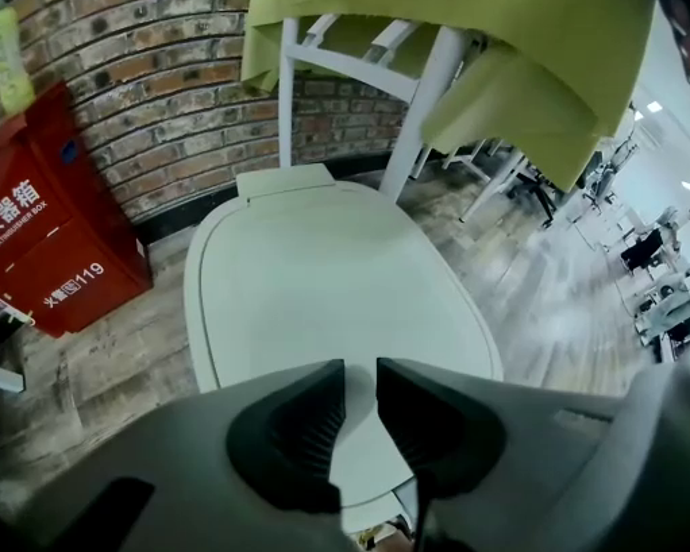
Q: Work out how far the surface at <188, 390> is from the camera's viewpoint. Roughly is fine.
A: 38 cm
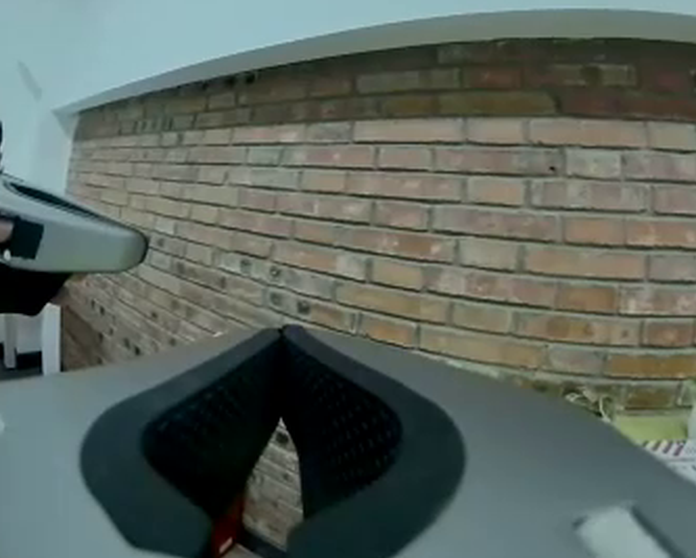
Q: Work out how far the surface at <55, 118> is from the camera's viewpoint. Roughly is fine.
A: 104 cm
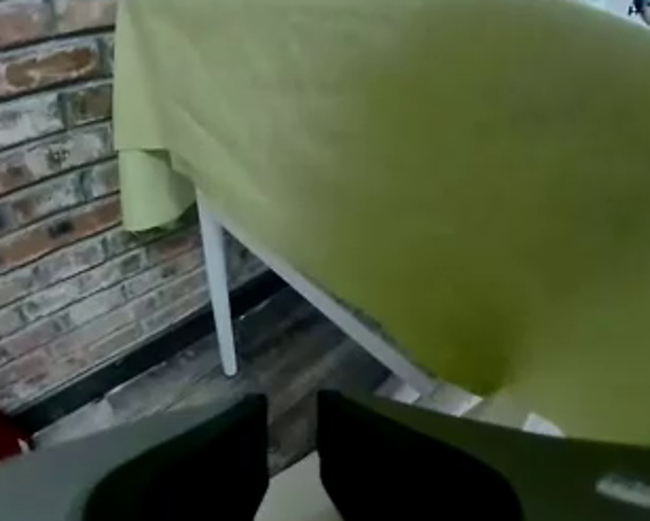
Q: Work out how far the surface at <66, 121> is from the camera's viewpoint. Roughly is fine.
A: 30 cm
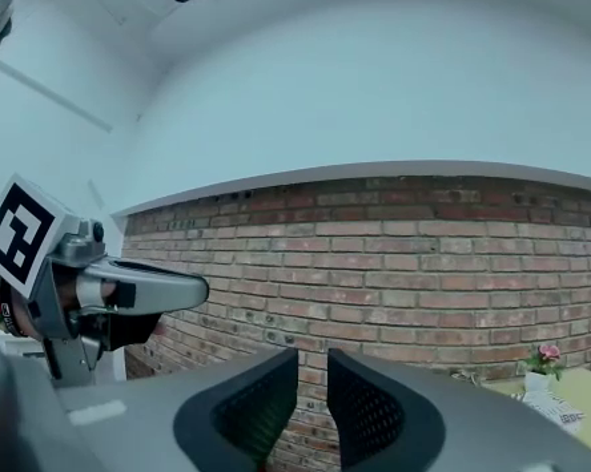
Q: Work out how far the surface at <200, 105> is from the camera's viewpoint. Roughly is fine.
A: 105 cm
